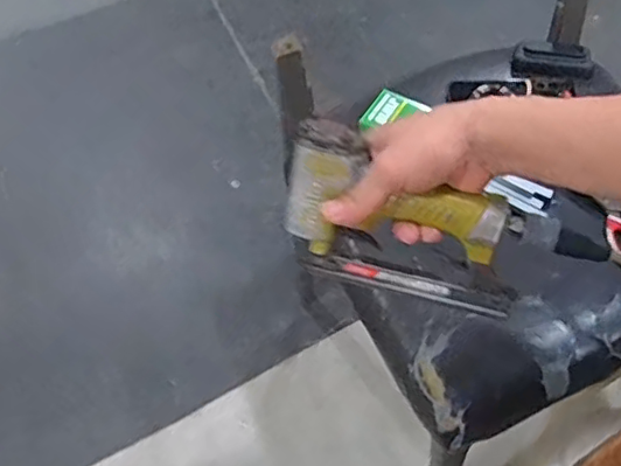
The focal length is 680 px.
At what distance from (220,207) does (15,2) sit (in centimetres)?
95.9

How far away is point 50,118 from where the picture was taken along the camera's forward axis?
1.63 m

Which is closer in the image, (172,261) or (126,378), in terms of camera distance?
(126,378)

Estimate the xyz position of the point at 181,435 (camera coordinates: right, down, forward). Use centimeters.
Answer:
(-20.2, 32.2, 112.5)

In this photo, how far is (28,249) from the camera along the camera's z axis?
4.707 feet

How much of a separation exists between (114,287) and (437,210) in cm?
95.1

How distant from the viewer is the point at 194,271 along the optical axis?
132.3 cm

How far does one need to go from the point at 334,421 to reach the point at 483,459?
25.0cm

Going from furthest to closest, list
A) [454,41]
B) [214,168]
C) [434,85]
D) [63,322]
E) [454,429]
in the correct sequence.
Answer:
[454,41] > [214,168] > [63,322] > [434,85] > [454,429]

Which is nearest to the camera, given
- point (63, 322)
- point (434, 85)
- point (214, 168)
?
point (434, 85)

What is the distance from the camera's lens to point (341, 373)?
114.4cm

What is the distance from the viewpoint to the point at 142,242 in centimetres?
140.7

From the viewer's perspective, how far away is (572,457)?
1038 mm

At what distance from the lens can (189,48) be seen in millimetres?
1680

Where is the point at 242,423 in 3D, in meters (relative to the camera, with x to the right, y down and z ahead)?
(-0.108, 0.309, 1.130)

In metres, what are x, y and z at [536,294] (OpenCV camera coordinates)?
(0.233, 0.064, 0.676)

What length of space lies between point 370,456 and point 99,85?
1086 mm

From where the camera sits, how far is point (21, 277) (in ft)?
4.56

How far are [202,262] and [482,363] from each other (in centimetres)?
78.0

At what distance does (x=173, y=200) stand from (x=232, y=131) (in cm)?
20.5

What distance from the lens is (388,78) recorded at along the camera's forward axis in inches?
63.35

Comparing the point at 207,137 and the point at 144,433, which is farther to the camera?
the point at 207,137

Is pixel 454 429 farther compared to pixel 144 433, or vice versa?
pixel 144 433
